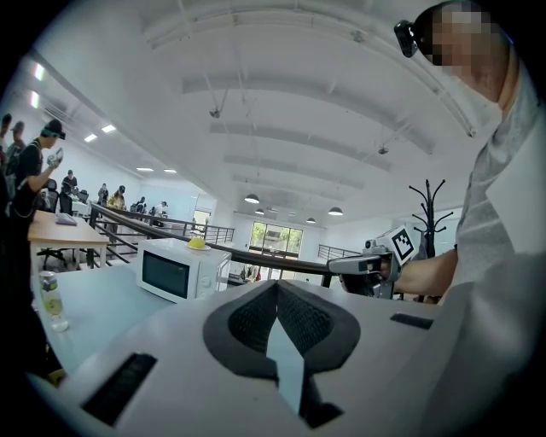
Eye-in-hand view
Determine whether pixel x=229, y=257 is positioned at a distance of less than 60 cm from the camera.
no
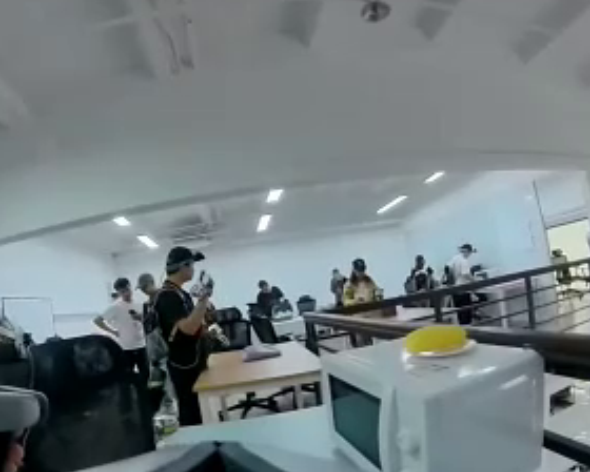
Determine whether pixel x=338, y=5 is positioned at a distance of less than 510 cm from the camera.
yes
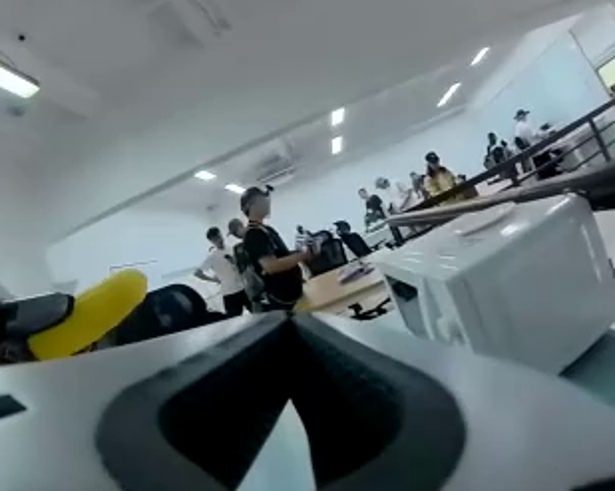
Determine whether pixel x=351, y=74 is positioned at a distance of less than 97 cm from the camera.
no
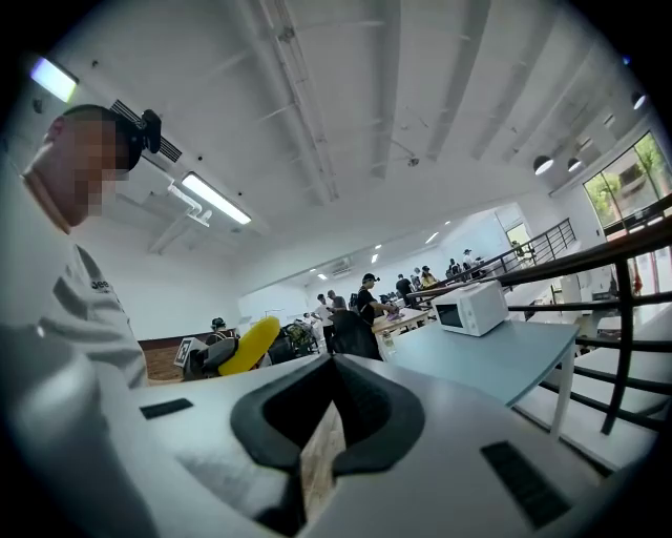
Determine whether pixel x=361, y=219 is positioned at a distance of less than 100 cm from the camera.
no
